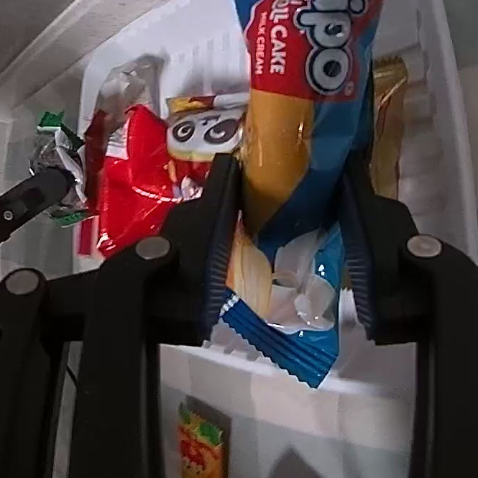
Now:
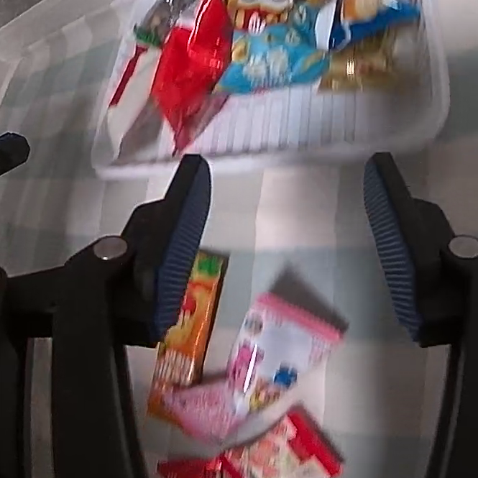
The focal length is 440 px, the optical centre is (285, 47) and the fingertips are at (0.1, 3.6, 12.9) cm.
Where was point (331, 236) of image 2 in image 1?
[334, 424]
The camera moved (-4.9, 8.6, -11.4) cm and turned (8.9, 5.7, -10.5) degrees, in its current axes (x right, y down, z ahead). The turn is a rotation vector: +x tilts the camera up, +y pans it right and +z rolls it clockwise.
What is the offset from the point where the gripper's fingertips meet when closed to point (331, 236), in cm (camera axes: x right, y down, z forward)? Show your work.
Match in image 1: (334, 424)
Lens distortion: too large to triangulate
Depth ~ 22.7 cm
Right of the camera ~ 2.6 cm
Down from the camera ~ 10.4 cm
Offset = (right, down, depth) - fingertips = (2.6, 10.4, 22.7) - (0.1, 3.6, 12.9) = (2.5, 6.8, 9.8) cm
Between the fingers? no
